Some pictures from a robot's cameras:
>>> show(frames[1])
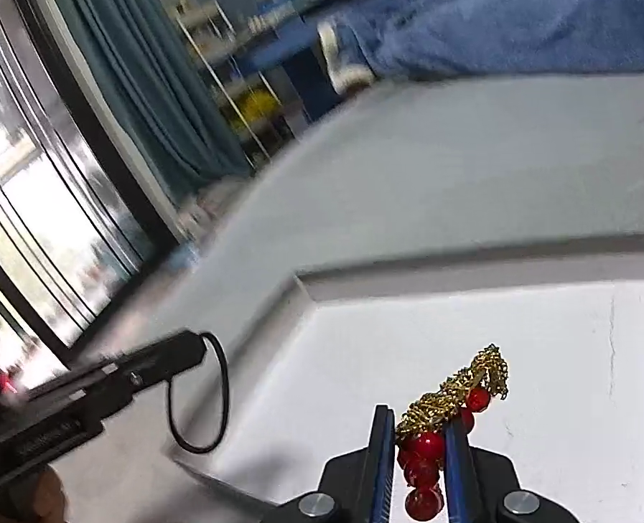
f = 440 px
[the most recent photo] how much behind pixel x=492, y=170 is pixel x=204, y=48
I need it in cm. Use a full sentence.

Seen from the camera, pixel x=204, y=48 lies further off than pixel x=492, y=170 by about 158.3 cm.

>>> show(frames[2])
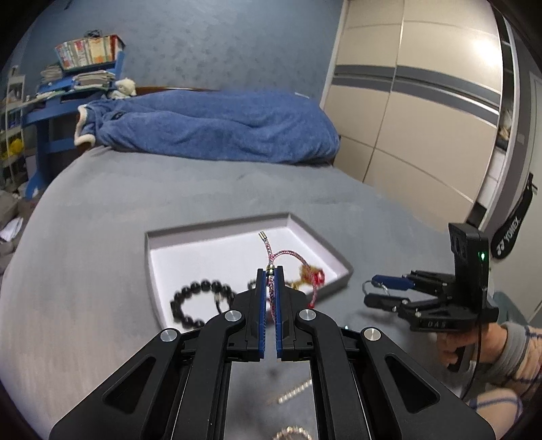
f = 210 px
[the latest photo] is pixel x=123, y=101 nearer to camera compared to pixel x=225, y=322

No.

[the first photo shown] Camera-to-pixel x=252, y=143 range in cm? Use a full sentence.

The camera is separated from pixel x=252, y=143 by 225.5 cm.

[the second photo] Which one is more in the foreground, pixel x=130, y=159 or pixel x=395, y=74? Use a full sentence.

When pixel x=130, y=159 and pixel x=395, y=74 are compared by distance to the camera, the closer is pixel x=130, y=159.

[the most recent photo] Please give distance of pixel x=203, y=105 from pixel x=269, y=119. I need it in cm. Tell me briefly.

Straight-line distance, pixel x=203, y=105 to pixel x=269, y=119: 37.6 cm.

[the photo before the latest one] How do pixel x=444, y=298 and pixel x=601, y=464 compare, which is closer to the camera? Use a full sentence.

In the depth comparison of pixel x=444, y=298 and pixel x=601, y=464, the closer one is pixel x=601, y=464.

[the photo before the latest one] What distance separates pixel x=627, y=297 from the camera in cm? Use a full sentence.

The distance from the camera to pixel x=627, y=297 is 21.1 cm.

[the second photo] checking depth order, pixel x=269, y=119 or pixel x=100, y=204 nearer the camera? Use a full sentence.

Of pixel x=269, y=119 and pixel x=100, y=204, the shallower in depth is pixel x=100, y=204.

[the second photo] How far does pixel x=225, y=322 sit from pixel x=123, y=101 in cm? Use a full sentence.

The direct distance between pixel x=123, y=101 and pixel x=225, y=322 works out to 135.8 cm.

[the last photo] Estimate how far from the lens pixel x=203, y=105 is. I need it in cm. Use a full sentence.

The picture puts pixel x=203, y=105 at a depth of 96.8 cm.

